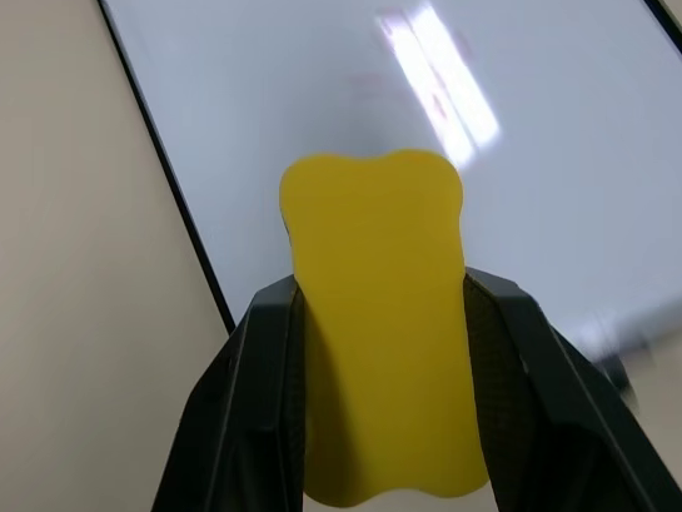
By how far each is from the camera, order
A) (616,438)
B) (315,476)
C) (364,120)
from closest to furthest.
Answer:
1. (616,438)
2. (315,476)
3. (364,120)

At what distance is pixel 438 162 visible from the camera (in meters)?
0.097

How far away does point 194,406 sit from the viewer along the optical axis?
0.212 ft

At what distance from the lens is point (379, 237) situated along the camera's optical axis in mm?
93

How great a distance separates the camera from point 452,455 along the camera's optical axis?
3.41 inches

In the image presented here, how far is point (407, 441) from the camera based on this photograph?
86 millimetres

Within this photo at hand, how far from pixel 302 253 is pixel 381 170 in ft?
0.073

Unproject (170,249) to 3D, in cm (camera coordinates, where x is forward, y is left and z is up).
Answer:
(20.6, 7.2, 0.3)

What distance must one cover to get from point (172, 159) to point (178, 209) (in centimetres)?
2.2

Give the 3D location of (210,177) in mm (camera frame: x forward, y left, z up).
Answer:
(204, 54, 33)

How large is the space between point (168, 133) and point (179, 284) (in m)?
0.066

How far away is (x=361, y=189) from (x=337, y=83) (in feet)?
0.356

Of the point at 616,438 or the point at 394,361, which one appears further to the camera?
the point at 394,361

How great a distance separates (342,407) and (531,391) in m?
0.035

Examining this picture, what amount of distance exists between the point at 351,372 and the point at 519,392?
0.101ft

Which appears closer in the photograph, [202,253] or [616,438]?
[616,438]

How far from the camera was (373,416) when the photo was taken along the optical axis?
0.087m

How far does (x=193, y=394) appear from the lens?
0.217 ft

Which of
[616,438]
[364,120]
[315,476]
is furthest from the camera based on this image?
[364,120]

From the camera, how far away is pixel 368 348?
8.9cm

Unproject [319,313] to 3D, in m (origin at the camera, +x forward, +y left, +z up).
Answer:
(0.091, 0.004, -0.010)

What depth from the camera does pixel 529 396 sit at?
0.212ft

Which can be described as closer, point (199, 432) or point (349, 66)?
point (199, 432)
